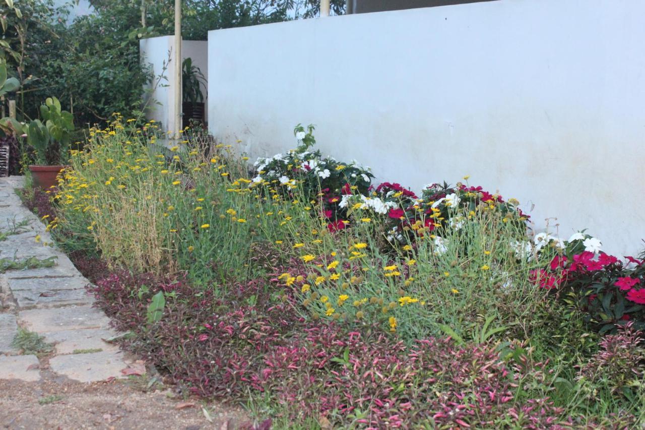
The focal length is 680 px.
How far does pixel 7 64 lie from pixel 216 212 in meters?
7.24

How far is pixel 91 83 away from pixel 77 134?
923mm

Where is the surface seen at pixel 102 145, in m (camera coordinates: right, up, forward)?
(-2.22, 0.70, 6.82)

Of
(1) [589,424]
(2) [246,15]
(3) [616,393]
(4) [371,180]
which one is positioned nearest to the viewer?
(1) [589,424]

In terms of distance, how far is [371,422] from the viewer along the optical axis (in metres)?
2.38

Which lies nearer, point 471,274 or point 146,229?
point 471,274

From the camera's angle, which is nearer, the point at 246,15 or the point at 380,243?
the point at 380,243

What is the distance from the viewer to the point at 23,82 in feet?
34.6

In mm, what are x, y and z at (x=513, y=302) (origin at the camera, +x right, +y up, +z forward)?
(937, -428, 3320)

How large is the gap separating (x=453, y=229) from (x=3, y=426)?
2423mm

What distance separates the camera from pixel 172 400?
286cm

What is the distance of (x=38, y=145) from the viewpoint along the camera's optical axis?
27.9 ft

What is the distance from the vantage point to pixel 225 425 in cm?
262

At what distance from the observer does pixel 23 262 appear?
15.9 ft

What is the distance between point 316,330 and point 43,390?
1.21 meters

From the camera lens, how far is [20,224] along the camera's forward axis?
239 inches

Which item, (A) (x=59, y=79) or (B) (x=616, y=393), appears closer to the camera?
(B) (x=616, y=393)

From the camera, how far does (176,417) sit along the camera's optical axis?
2721 millimetres

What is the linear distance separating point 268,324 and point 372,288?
1.82 ft

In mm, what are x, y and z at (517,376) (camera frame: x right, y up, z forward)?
(760, -631, 2637)

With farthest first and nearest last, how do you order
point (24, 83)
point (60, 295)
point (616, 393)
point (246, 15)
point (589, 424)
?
point (246, 15) → point (24, 83) → point (60, 295) → point (616, 393) → point (589, 424)

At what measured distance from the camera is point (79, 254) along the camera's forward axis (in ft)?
17.5

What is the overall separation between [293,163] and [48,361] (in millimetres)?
3291
